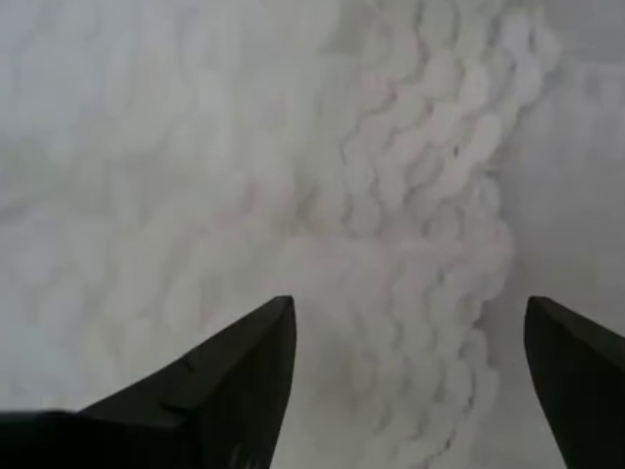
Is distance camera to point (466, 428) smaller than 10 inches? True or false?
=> true
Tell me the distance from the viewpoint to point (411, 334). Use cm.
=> 13.7 centimeters
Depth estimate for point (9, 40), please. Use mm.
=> 168 millimeters
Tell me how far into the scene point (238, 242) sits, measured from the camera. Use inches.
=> 5.9 inches
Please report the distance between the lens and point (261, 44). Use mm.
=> 145 millimeters
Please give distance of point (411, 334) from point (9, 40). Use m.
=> 0.161 meters
